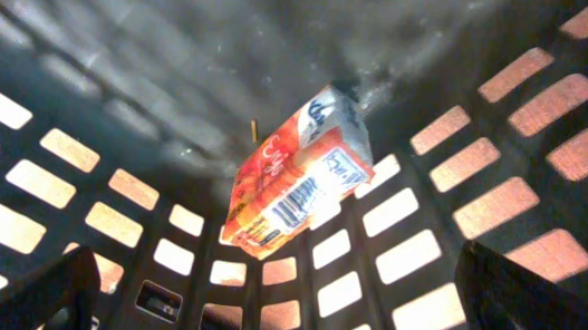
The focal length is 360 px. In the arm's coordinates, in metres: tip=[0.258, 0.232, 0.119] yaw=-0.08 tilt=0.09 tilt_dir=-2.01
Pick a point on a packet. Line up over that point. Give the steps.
Packet: pixel (305, 170)
Spot straight below the gripper: (285, 97)
Offset right in the picture ~ 0.010 m
Offset up in the picture ~ -0.010 m
Picture right, in the arm's axes = (cos(yaw), sin(yaw)) = (cos(-0.08), sin(-0.08)) = (0.997, -0.080)
Picture up, in the arm's axes = (-sin(yaw), cos(yaw)) = (0.080, 0.997)
Move = offset right * picture right + offset up * picture up = 0.010 * (0.997, -0.080) + (-0.010) * (0.080, 0.997) = (0.009, -0.011) m
New position = tip + move = (0.258, 0.232) + (0.009, -0.011) = (0.267, 0.221) m
Length of the move = sqrt(0.009**2 + (-0.011)**2) = 0.014 m
Lined up before the move (within 0.02 m)? 0.014 < 0.02, so yes
